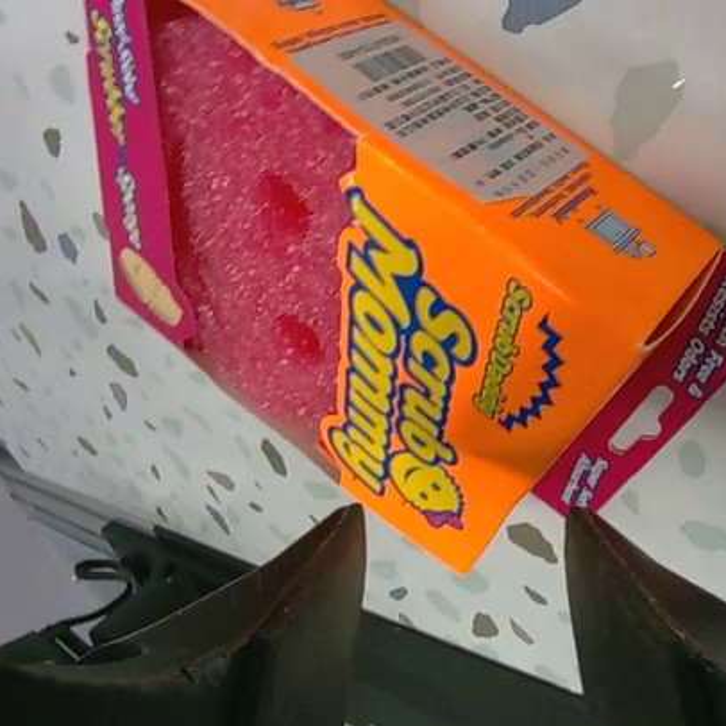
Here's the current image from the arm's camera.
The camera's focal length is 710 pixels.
Approach-axis distance from fingertips to the white barcode label at (417, 93), please.
A. 5 centimetres B. 3 centimetres
Answer: A
